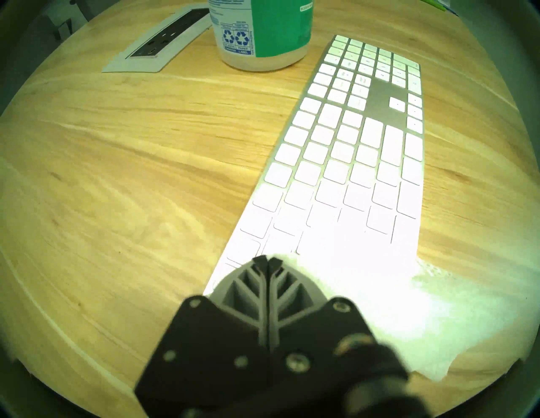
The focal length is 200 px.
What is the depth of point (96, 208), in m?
0.15
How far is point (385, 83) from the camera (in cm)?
18.7
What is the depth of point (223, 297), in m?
0.08
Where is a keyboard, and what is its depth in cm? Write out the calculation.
Location: (344, 167)
Edge pixels: (269, 158), (419, 231)
Span in pixels = √((419 − 269)² + (231 − 158)²) = 167 px
Physical span ≈ 11.9 cm
Distance = focal length × physical span ÷ span in pixels = 200 × 11.9 ÷ 167 = 14.3 cm
